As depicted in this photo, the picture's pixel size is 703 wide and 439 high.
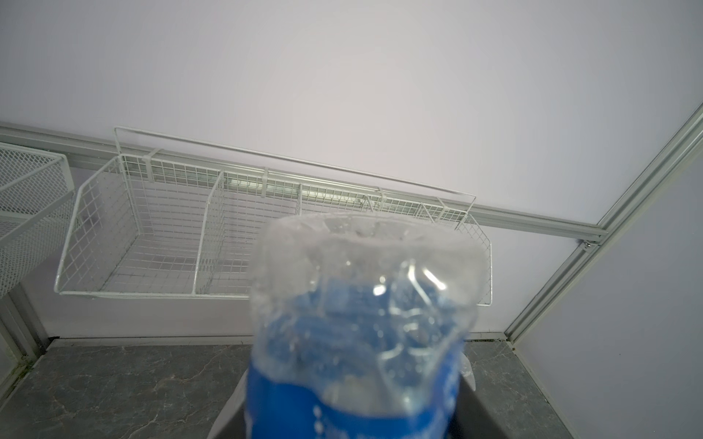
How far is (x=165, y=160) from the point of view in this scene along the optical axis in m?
0.331

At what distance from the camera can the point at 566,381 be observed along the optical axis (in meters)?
0.668

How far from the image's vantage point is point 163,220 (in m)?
0.406

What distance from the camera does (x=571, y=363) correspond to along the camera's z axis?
66.6cm

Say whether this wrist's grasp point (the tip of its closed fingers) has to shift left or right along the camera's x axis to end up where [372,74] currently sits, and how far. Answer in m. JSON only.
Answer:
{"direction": "right", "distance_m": 0.024}

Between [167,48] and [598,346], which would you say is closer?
[167,48]

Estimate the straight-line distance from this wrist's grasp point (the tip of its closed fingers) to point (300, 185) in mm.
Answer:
326

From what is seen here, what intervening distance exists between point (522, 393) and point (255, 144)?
847 mm

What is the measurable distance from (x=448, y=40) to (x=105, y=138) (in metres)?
0.486

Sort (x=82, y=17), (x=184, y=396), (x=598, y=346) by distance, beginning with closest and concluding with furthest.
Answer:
(x=82, y=17), (x=184, y=396), (x=598, y=346)

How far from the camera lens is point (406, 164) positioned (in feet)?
1.428

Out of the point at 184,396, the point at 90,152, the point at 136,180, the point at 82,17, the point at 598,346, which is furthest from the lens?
the point at 598,346

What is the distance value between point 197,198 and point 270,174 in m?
0.126

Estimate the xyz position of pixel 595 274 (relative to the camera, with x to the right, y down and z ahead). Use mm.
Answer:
(619, 142, 640)

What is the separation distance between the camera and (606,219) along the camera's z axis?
607 mm

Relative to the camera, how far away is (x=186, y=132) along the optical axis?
345 mm

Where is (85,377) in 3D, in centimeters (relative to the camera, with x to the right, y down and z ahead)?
(-48.3, 27.0, 44.1)

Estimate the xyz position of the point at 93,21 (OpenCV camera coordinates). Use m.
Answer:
(-0.291, -0.201, 0.274)

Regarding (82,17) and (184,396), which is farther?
(184,396)

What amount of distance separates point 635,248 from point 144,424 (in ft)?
3.447

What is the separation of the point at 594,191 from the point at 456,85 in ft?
1.453

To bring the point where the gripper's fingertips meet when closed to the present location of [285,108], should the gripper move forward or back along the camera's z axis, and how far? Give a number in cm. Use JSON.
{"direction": "forward", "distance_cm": 25.8}

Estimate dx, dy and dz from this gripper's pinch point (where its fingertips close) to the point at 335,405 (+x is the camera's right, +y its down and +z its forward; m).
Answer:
(-0.004, -0.010, -0.037)

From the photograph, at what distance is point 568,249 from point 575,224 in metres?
0.103

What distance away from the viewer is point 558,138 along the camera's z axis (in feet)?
1.529

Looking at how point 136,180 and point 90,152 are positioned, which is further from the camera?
point 136,180

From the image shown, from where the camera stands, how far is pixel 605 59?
40.3 cm
